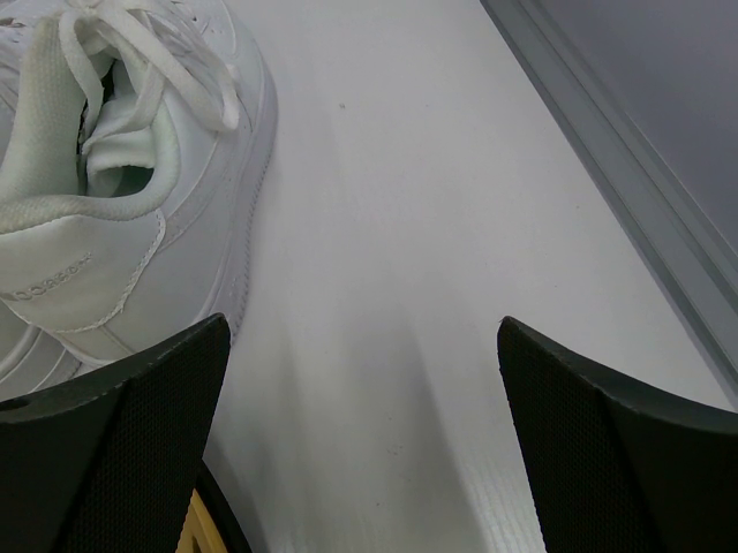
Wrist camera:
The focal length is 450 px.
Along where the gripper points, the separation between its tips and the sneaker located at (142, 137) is 81mm.
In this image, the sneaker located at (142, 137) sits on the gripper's left.
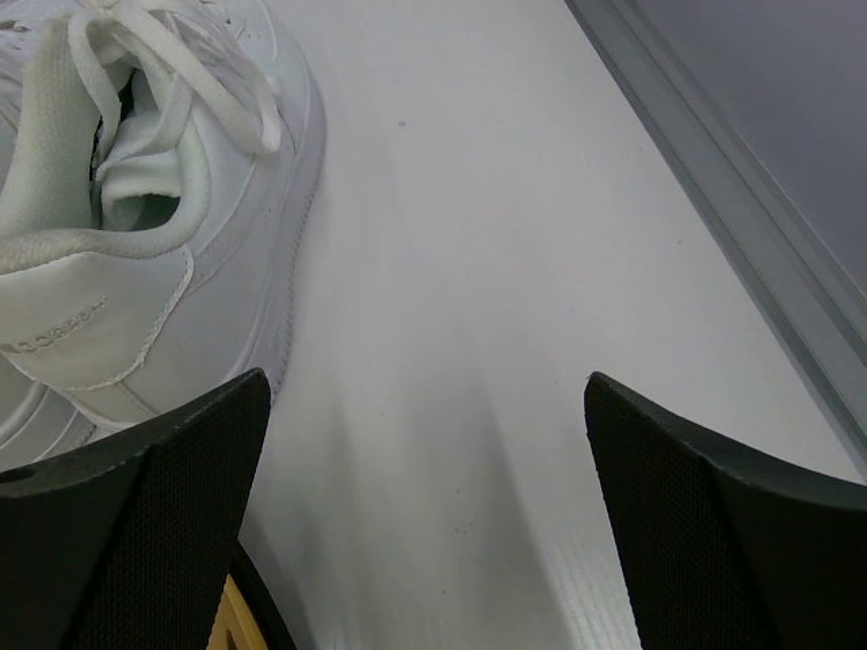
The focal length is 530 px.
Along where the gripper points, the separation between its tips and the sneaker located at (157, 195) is 82mm.
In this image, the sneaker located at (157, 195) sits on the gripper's left.
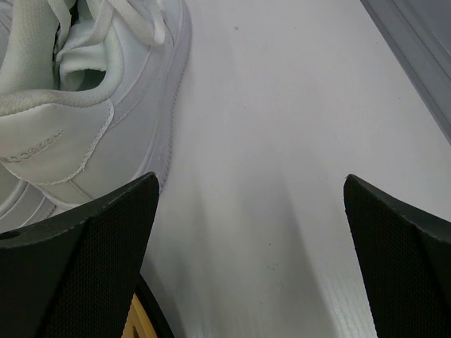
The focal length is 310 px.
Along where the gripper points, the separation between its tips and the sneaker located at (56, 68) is 75mm.
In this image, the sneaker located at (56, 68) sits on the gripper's left.
